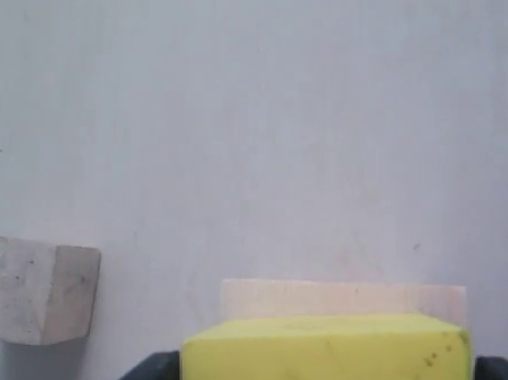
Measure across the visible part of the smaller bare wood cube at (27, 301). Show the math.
Actual size ≈ 3.8 cm
Edges: (23, 343), (34, 242)
Size in the image = √((34 − 23)² + (343 − 242)²) = 102 px
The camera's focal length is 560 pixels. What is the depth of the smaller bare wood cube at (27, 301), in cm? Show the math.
Depth = focal length × actual size / size in the image = 560 × 3.8 / 102 = 20.9 cm
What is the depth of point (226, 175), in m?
0.258
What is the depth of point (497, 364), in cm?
11.1
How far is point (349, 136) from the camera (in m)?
0.258
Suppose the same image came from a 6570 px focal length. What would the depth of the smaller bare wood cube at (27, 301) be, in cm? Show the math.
Depth = focal length × actual size / size in the image = 6570 × 3.8 / 102 = 244.8 cm
